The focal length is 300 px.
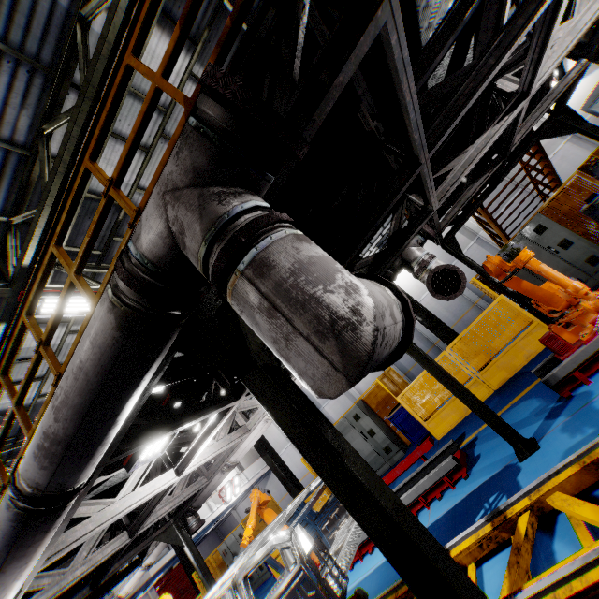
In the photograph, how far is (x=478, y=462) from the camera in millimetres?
5398

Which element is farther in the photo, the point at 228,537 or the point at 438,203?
the point at 228,537

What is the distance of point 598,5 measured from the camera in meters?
4.13

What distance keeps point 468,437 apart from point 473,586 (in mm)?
6235

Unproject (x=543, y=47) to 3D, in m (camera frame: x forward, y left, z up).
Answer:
(3.67, -2.99, 3.09)

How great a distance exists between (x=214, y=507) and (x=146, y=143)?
25.8m

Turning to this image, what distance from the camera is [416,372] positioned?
78.1 feet

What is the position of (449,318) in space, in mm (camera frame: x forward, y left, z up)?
(22703, -11387, -1454)

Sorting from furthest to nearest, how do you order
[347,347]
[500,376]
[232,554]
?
1. [232,554]
2. [500,376]
3. [347,347]

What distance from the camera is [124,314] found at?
165cm

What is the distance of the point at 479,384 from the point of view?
25.6 feet

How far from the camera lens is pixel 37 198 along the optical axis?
6031 millimetres

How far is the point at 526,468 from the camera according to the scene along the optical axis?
13.7 ft

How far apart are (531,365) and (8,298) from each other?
11.3m

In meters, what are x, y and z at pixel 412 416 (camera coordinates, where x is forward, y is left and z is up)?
(9.16, -3.45, -3.56)

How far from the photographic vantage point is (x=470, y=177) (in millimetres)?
6613

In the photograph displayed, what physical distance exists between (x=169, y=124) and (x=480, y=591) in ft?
28.1

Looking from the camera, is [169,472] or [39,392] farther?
[39,392]

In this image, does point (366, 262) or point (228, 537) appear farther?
point (228, 537)

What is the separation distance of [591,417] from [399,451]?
7.07 metres

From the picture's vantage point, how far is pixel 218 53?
83.1 inches

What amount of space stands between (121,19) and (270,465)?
13.2m

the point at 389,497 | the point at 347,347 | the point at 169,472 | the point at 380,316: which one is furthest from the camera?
the point at 169,472
